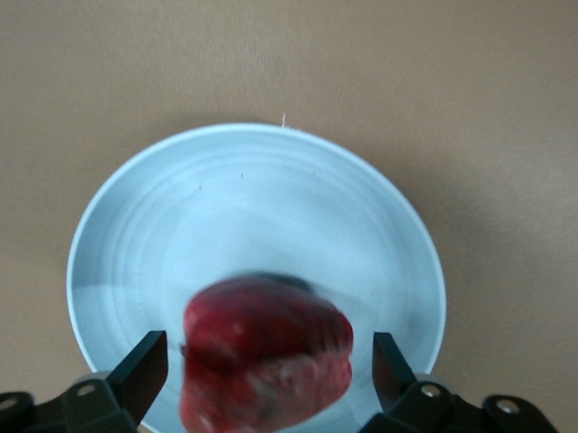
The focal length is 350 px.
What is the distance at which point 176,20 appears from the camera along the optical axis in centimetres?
17.1

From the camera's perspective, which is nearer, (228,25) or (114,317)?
(228,25)

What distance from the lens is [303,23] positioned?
0.550 ft

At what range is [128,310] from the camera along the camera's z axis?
8.03 inches

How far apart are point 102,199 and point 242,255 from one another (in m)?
0.077

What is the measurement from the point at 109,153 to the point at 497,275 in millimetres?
226

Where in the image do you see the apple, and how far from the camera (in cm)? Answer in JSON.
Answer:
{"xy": [266, 357], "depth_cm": 13.8}

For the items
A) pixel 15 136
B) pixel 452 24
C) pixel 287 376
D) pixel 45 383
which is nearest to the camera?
pixel 287 376

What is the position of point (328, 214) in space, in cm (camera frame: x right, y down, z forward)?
(1.9, -0.3, 18.4)

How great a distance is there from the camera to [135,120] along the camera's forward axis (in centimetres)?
18.5

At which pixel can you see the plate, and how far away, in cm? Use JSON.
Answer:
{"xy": [253, 207], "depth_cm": 18.8}

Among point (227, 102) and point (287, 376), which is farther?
point (227, 102)

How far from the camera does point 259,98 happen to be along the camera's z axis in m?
0.178

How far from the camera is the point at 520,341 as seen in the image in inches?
8.08

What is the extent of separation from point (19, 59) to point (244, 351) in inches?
7.40

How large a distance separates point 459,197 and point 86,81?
20.5cm

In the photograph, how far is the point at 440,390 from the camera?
10.4 cm

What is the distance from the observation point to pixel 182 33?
0.172 metres

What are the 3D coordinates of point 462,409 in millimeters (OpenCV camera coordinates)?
(51, 56, 103)
